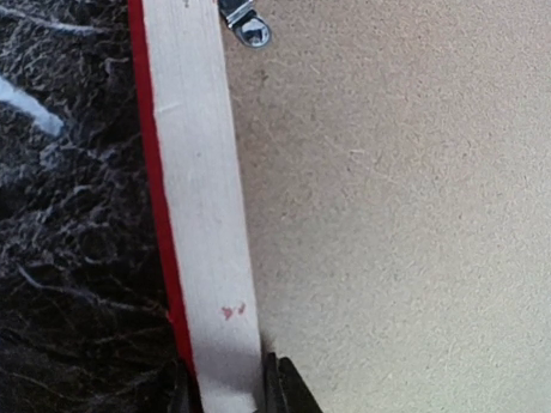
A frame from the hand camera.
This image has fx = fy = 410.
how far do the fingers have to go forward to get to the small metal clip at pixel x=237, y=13 3 centimeters
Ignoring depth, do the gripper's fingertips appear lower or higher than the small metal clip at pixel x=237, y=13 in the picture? lower
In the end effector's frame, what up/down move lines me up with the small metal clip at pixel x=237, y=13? up by 8 centimeters
